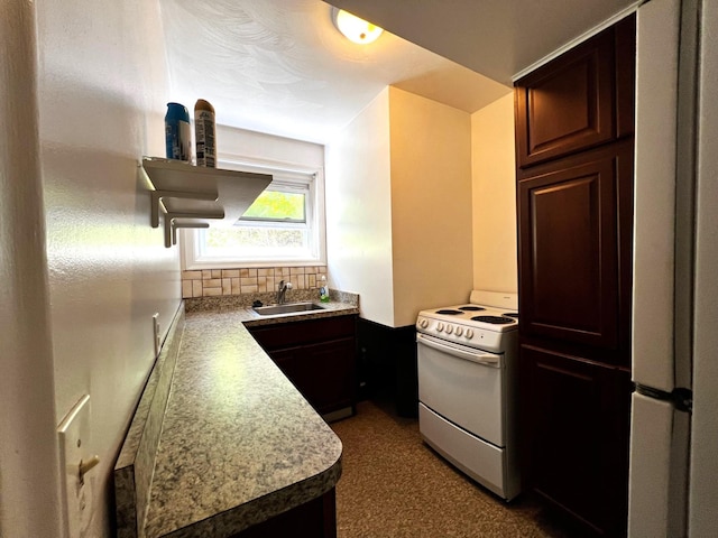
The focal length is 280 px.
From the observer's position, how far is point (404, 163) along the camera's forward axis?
6.64 ft

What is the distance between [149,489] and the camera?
1.67 ft

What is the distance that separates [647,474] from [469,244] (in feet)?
5.58

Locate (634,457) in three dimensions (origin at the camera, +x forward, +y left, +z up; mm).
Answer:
(906, -881, -605)

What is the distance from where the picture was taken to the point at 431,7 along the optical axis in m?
1.01

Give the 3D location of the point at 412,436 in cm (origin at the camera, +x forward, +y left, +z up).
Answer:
(204, -38, -121)

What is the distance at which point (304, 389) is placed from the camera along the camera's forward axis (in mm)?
2156

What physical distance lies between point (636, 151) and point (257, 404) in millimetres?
1390

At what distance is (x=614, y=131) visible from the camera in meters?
1.03

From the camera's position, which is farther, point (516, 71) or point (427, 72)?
point (427, 72)

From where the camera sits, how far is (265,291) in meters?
2.61

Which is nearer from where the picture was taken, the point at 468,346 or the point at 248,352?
the point at 248,352

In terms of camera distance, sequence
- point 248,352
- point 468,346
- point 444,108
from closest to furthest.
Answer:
point 248,352 → point 468,346 → point 444,108

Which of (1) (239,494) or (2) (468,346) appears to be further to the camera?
(2) (468,346)

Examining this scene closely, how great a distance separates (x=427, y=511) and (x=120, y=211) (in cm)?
181

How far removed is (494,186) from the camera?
217cm

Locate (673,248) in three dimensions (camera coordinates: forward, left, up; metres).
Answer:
(0.82, -0.91, 0.06)

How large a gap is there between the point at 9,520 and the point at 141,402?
0.48 m

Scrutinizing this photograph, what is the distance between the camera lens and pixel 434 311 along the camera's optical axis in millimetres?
2070

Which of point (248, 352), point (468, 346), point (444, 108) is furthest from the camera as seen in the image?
point (444, 108)

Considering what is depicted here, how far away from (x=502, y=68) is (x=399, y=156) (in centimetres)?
79

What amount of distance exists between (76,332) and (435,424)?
1.93 metres

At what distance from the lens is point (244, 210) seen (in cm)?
129
